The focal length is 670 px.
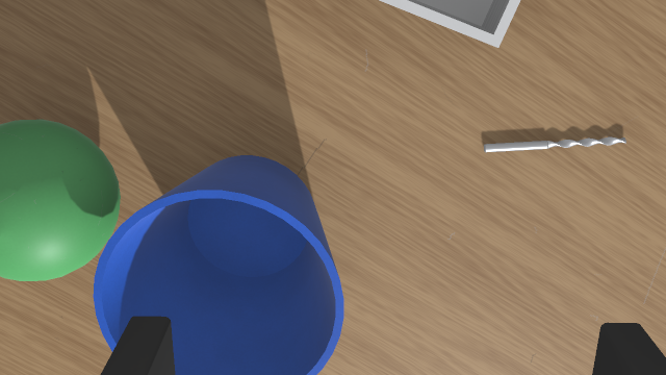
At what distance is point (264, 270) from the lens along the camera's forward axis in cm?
32.0

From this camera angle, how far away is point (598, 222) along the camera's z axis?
1.024ft

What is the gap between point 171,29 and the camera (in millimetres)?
286

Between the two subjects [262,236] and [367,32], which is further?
[262,236]

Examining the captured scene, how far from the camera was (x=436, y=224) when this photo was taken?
12.38 inches

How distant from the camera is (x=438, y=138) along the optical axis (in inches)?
11.80

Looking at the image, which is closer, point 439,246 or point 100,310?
point 100,310

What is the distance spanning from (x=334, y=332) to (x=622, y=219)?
0.15 meters

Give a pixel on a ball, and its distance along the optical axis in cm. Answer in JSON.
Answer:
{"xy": [52, 200], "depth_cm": 25.1}

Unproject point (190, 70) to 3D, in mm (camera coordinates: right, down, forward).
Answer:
(-62, -51, 292)

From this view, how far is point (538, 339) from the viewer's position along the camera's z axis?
1.097 ft

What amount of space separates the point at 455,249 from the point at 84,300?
183 mm

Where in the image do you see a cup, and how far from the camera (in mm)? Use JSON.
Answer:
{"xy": [228, 273], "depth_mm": 321}

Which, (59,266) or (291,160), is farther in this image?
(291,160)

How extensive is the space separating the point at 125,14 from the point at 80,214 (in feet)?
0.29

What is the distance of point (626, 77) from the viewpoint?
11.36 inches

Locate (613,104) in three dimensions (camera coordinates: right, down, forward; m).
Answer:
(0.122, -0.036, 0.293)

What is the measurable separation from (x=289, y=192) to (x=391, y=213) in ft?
0.23

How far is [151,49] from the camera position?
11.39 inches
